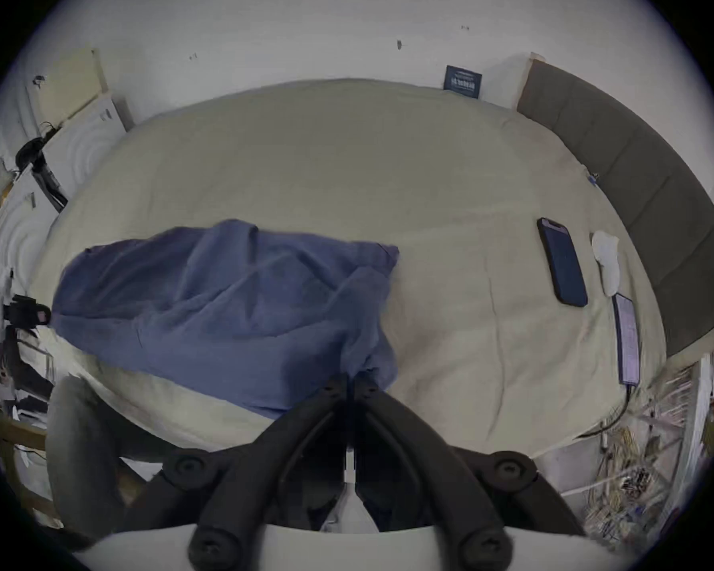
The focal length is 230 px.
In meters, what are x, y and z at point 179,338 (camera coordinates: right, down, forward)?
(-0.171, 0.053, 0.172)

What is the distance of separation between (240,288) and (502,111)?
1.04 metres

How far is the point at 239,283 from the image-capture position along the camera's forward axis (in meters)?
0.20

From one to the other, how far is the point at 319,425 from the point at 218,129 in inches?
26.28

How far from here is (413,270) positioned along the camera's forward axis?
238mm

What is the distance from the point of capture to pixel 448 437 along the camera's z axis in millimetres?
162

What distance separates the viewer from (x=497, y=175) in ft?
1.08

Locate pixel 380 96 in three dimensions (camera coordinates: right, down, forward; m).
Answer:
(0.076, -0.579, 0.535)

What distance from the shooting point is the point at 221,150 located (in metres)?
0.36

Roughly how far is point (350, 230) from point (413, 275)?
0.296ft

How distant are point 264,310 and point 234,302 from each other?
0.03 meters

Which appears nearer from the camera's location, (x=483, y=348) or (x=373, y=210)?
(x=483, y=348)

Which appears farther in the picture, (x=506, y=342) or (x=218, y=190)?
(x=218, y=190)

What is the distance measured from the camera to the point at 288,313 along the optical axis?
0.19 m

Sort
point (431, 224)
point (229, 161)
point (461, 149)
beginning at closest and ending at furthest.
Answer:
point (431, 224)
point (229, 161)
point (461, 149)

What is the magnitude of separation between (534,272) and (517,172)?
0.24 metres

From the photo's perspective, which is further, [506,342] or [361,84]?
[361,84]

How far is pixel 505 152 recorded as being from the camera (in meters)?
0.38

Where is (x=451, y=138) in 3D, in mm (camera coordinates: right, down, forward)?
(201, -308, 387)

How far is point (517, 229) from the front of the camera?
0.899 feet

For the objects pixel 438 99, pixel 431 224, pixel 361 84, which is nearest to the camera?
pixel 431 224

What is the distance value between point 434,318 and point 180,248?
11.96 inches

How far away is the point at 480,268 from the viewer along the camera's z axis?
24.2cm
